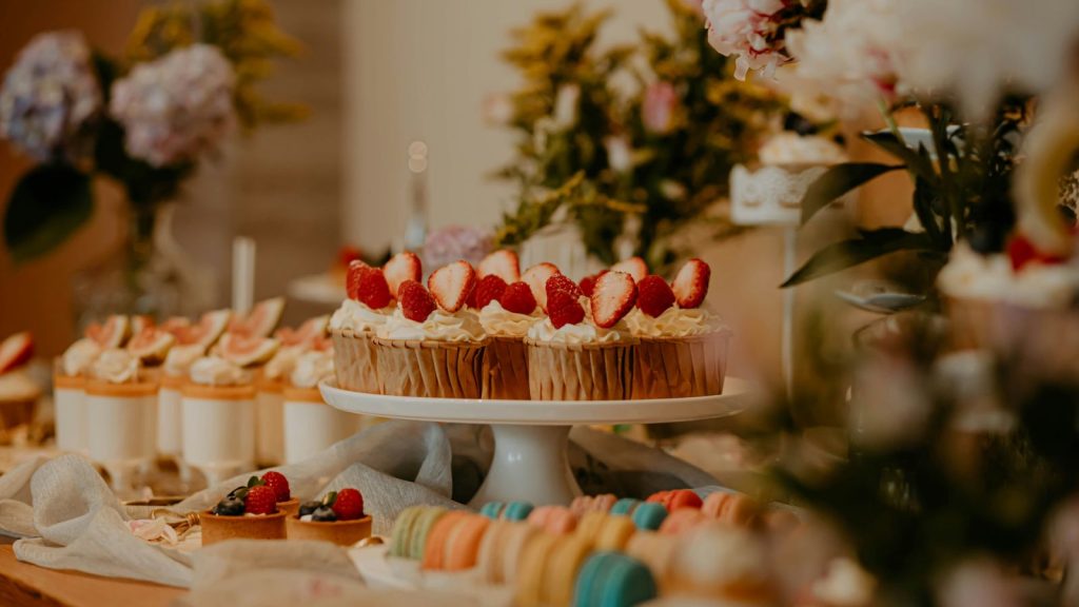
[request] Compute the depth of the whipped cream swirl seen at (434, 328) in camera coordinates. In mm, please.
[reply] It's roughly 1322 mm from the lens.
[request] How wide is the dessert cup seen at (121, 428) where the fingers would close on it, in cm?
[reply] 5.1 cm, roughly.
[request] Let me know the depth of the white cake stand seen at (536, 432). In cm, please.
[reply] Approximately 134.6 cm.
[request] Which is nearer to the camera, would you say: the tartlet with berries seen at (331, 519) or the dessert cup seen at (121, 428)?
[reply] the tartlet with berries
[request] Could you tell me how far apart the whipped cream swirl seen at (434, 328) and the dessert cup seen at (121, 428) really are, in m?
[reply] The distance is about 0.345 m.
